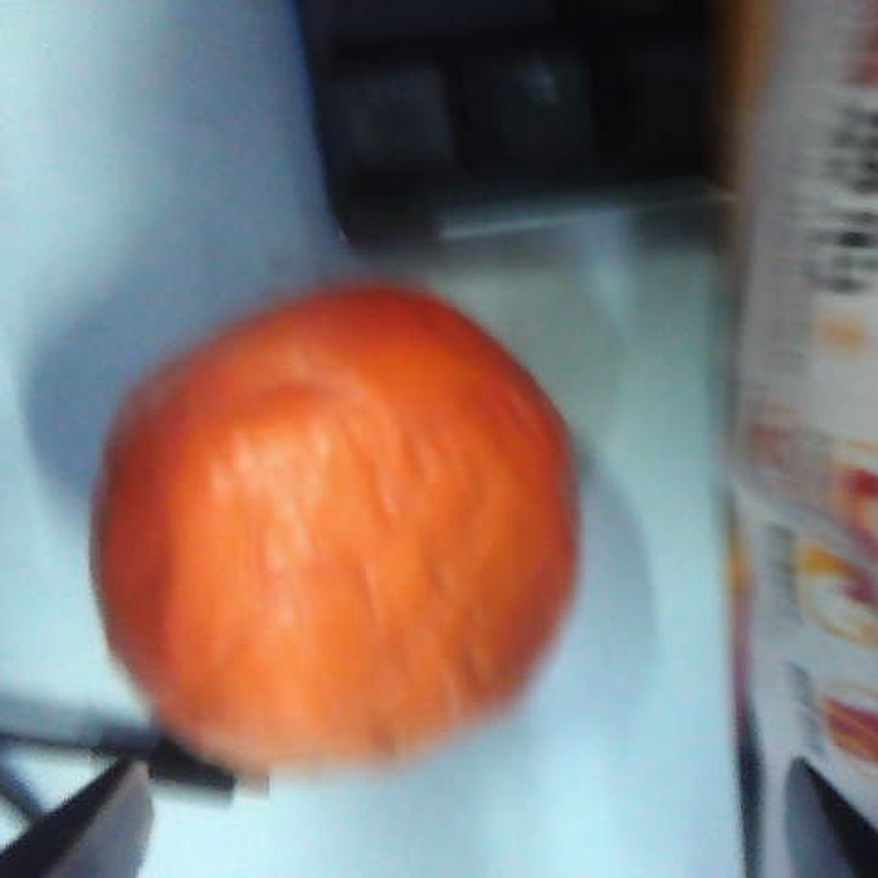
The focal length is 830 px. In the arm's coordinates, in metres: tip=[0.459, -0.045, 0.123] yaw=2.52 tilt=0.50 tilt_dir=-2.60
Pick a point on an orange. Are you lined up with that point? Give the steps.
Orange: at (333, 529)
Spot straight below the gripper: (441, 699)
Error right in the picture ≈ -0.015 m
Error up in the picture ≈ 0.025 m
Picture right, in the arm's axes = (cos(yaw), sin(yaw)) = (cos(2.52), sin(2.52)) = (-0.813, 0.582)
Picture up, in the arm's axes = (-sin(yaw), cos(yaw)) = (-0.582, -0.813)
Move = error right × picture right + error up × picture up = -0.015 × (-0.813, 0.582) + 0.025 × (-0.582, -0.813) = (-0.002, -0.029) m
Target = tip + move = (0.459, -0.045) + (-0.002, -0.029) = (0.457, -0.074) m
Distance to move = √((-0.002)² + (-0.029)²) = 0.029 m
Lined up (within 0.02 m)? 0.029 ≥ 0.02, so no
